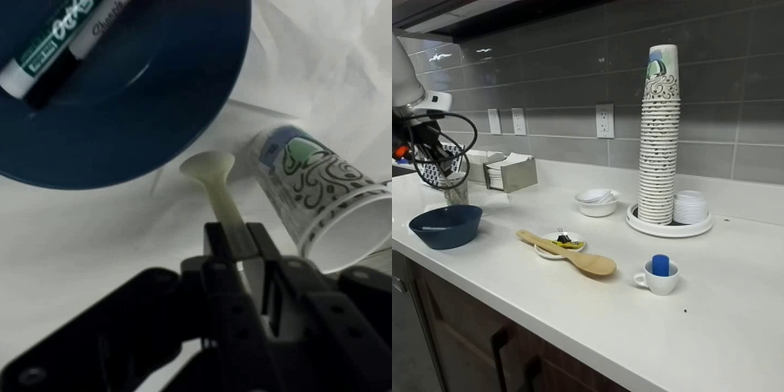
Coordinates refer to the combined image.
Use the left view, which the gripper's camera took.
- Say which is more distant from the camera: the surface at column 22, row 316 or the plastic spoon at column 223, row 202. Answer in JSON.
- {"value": "surface at column 22, row 316"}
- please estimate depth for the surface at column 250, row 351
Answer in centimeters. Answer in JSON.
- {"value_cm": 8.4}
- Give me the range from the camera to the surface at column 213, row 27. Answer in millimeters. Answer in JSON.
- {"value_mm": 252}
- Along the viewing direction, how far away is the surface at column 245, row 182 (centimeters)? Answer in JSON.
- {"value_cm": 42.7}
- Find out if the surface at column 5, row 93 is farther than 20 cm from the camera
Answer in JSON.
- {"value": true}
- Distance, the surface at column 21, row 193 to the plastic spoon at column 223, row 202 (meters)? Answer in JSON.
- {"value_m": 0.215}
